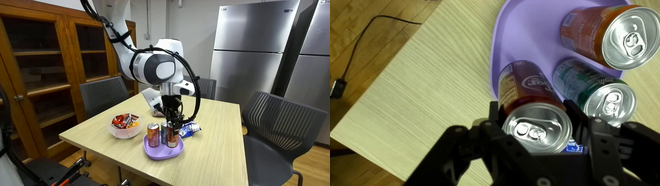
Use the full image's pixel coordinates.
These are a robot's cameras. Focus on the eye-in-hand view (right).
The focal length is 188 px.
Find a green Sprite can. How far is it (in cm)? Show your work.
Location: (574, 77)
Endpoints: (553, 74), (634, 110)
Apparent size = sqrt((634 - 553)^2 + (110 - 74)^2) = 89 px
True size: about 10.5 cm
Depth = focal length * true size / apparent size = 188 * 10.5 / 89 = 22.2 cm
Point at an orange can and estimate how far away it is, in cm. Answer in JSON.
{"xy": [583, 33], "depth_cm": 19.3}
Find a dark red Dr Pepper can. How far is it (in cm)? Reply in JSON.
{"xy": [528, 85], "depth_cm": 15.8}
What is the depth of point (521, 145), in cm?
9.1
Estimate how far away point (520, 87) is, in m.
0.158
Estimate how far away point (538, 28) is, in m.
0.261
